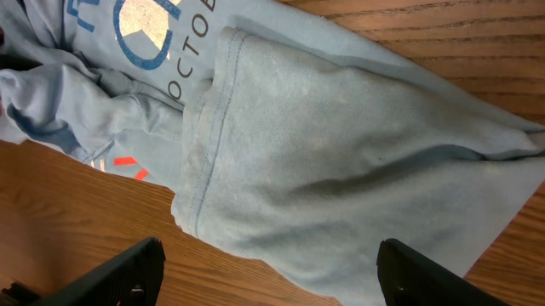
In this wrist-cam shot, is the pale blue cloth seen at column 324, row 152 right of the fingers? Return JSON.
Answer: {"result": true}
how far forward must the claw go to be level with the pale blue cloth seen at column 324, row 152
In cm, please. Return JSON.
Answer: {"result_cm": 9.4}
